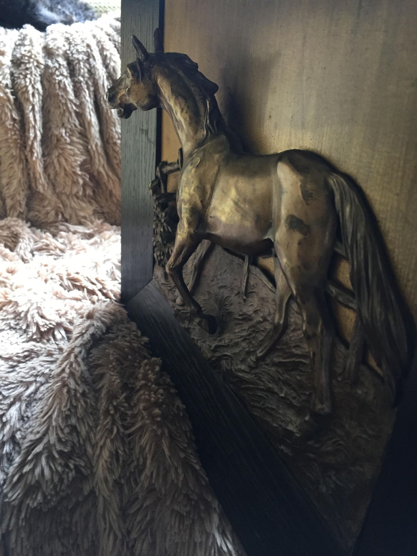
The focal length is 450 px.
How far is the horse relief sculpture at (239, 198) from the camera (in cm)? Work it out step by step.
Endpoints: (106, 99), (408, 333)
Actual size: about 29.6 cm
Size in the image = sqrt((408 - 106)^2 + (333 - 99)^2) = 382 px
Distance from the camera = focal length * actual size / size in the image = 450 * 29.6 / 382 = 34.9 cm
